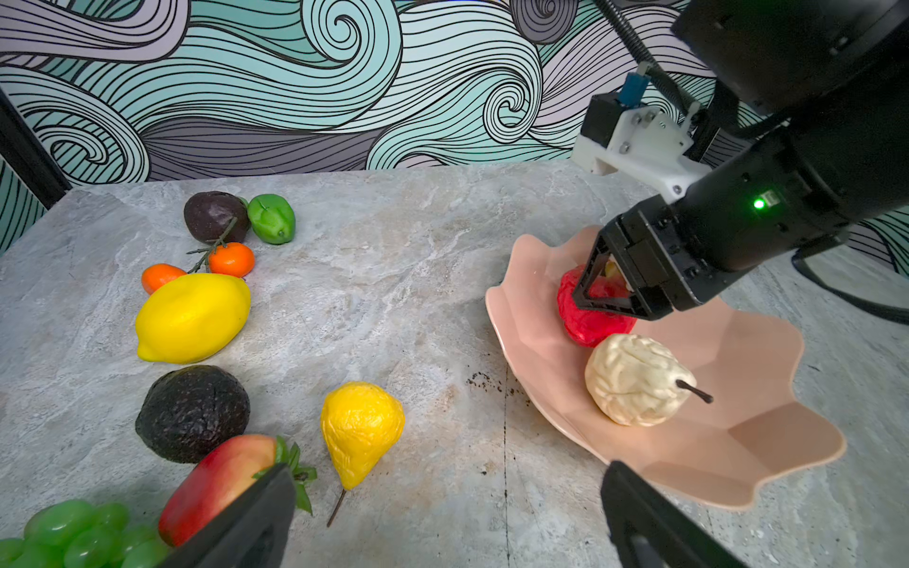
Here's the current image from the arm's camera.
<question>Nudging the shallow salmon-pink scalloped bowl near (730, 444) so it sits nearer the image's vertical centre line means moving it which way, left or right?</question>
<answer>Left.</answer>
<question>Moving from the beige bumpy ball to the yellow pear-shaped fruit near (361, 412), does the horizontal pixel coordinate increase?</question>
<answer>No.</answer>
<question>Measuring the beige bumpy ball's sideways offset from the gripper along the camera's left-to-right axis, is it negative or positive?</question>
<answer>Positive.</answer>
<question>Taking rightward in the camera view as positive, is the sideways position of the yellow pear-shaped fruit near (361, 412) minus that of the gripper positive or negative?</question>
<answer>Negative.</answer>
